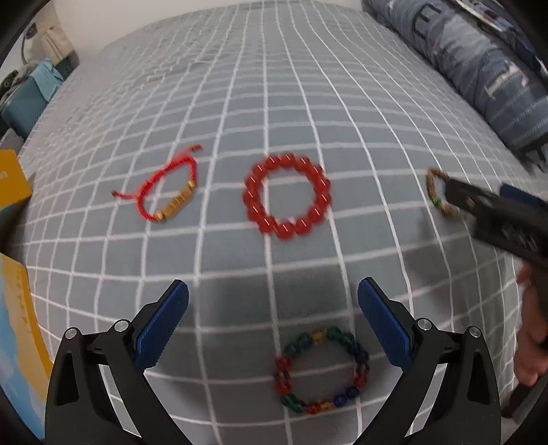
quick q: the point at x=306, y=142 under 8 cm from the cam? Answer yes or no.
No

Which of the point at x=309, y=380 or the point at x=388, y=115 is the shorter distance from the camera?
It's the point at x=309, y=380.

What's the depth of the point at x=397, y=305 in this frame in cm?
I'd say 7.7 cm.

Which one is more in the foreground, the point at x=244, y=339 or the point at x=307, y=52?
Looks like the point at x=244, y=339.

how far is it the point at x=397, y=305 to the point at x=244, y=339
Use cm.
My estimate is 9.1 cm.

What's the range from the camera to the point at x=432, y=173 in cm?
It's roughly 17.0 cm from the lens.

